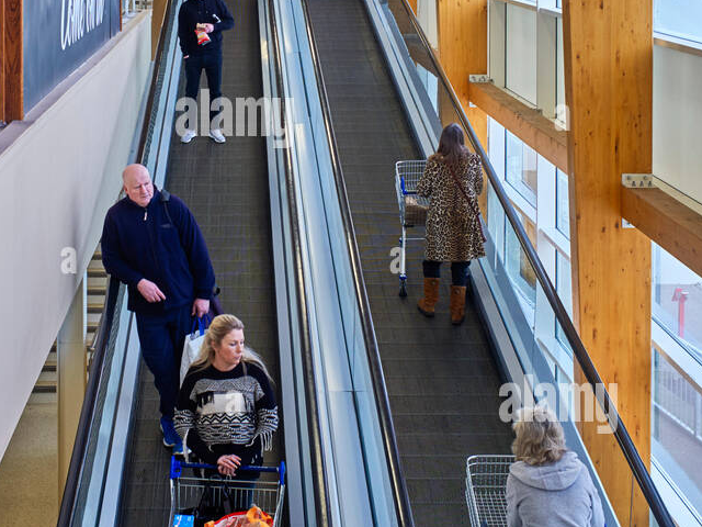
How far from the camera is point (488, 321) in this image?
9.52m

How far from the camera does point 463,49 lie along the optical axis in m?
20.6

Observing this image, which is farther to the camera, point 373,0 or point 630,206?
point 373,0

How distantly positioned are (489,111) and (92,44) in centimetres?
830

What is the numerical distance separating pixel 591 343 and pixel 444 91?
2.69 meters

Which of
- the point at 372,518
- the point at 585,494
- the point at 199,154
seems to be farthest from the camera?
the point at 199,154

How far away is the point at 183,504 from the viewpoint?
7096 millimetres

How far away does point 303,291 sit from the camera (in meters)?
8.74

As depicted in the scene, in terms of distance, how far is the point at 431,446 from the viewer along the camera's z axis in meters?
8.46

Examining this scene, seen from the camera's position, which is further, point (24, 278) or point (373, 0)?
point (373, 0)

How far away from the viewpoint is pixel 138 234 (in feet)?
26.0

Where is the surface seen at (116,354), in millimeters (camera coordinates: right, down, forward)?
(-1642, 637, 8628)

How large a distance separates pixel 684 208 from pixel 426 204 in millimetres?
2228

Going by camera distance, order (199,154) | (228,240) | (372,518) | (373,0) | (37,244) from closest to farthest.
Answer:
(372,518)
(37,244)
(228,240)
(199,154)
(373,0)

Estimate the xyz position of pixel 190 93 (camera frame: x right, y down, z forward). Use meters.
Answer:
(-1.78, -1.88, 13.56)

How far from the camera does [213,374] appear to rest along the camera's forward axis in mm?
6751

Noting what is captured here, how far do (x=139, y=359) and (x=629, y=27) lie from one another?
212 inches

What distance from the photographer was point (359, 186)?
12.0 meters

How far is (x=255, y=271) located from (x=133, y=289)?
2.46m

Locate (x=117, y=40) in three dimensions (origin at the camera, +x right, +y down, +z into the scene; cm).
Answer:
(-276, -264, 1435)

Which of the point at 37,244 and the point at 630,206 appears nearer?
the point at 37,244

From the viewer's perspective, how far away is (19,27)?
7923 millimetres

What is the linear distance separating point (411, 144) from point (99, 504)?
21.9ft
